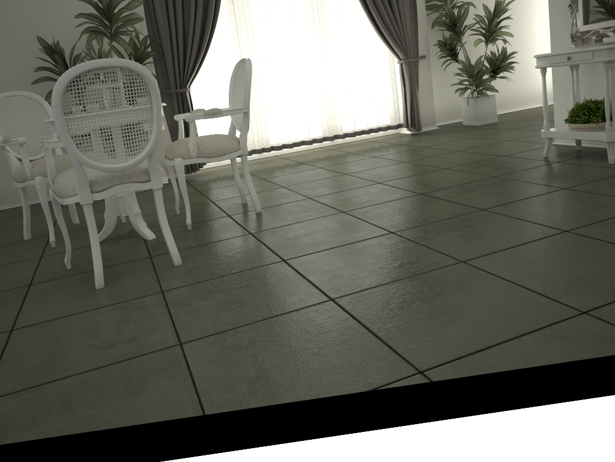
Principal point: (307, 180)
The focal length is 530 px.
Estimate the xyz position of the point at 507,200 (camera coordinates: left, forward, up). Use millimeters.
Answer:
(-1174, 3118, -116)

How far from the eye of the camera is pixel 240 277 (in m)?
2.45

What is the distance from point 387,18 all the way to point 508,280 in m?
4.90

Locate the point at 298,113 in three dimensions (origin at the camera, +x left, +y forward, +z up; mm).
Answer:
(105, 6375, 802)

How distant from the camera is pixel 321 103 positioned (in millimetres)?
6468

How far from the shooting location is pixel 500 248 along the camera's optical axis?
93.0 inches

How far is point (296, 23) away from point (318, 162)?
174cm

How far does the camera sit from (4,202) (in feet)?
17.6

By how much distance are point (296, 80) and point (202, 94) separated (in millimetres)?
1151

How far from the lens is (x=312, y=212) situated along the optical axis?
3473 millimetres

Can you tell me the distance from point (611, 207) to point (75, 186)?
2687 millimetres

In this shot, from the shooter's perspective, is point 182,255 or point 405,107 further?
point 405,107

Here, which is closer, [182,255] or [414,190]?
[182,255]

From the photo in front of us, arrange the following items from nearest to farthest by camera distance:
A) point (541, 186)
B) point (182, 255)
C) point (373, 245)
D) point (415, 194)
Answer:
point (373, 245)
point (182, 255)
point (541, 186)
point (415, 194)

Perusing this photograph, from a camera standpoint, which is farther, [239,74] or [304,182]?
[304,182]

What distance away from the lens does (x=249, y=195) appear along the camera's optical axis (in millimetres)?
4317

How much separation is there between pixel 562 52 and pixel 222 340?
130 inches

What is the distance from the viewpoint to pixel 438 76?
7.38 meters

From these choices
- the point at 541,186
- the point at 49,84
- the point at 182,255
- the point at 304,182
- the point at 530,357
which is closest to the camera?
the point at 530,357

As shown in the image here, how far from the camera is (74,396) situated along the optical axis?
63.5 inches

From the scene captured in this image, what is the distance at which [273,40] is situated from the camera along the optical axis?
6095 mm

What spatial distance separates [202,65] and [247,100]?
8.25ft

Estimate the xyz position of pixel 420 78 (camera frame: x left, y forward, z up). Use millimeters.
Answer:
(-1482, 6942, 1337)
